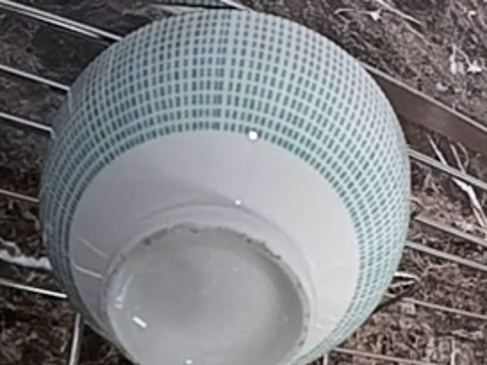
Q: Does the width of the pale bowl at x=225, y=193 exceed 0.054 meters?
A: Yes.
